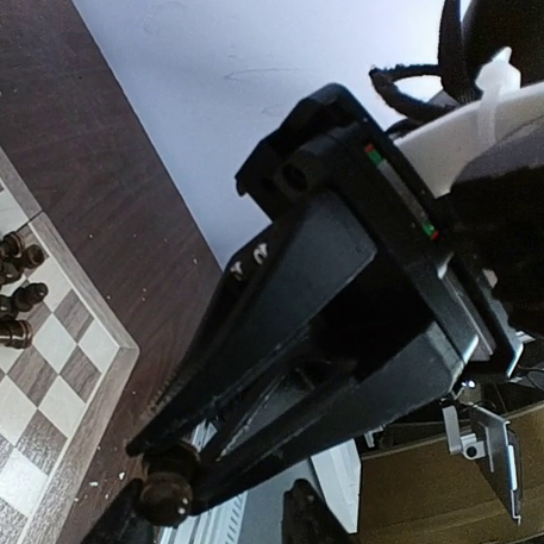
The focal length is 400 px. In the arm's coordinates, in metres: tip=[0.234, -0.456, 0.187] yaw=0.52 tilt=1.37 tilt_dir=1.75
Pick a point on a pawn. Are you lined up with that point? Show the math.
Pawn: pixel (167, 499)
Spot straight below the gripper: (219, 498)
Offset right in the image ≈ -0.021 m
Offset up in the image ≈ -0.004 m
Image right, in the arm's axes = (cos(yaw), sin(yaw)) = (cos(0.52), sin(0.52)) = (0.868, 0.497)
Image up, in the arm's axes = (-sin(yaw), cos(yaw)) = (-0.497, 0.868)
Move = offset right · image right + offset up · image up = -0.021 · (0.868, 0.497) + (-0.004) · (-0.497, 0.868) = (-0.016, -0.014) m
Goal = tip + move = (0.234, -0.456) + (-0.016, -0.014) = (0.218, -0.470) m
Length of the move = √((-0.016)² + (-0.014)²) = 0.021 m
Lined up (within 0.02 m)? 0.021 ≥ 0.02, so no
